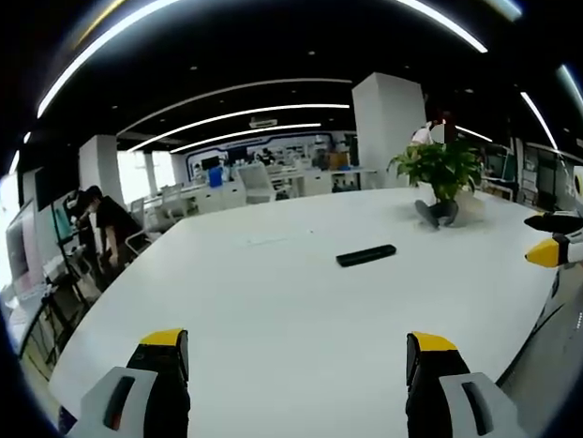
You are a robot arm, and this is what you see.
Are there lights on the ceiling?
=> Yes, there are long bright lights on the ceiling.
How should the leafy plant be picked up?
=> Gently by its base, avoiding the leaves.
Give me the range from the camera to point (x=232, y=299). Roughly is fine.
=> 350 mm
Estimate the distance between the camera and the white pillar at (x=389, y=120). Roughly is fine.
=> 2496 mm
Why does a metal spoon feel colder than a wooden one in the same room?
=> Metal conducts heat away from your hand faster than wood does.
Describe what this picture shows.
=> A wide-angle view of an office with a large white table holding a slim black object and a leafy plant, with gripper parts visible at the edges.
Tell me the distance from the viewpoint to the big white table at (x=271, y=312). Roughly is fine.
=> 306 mm
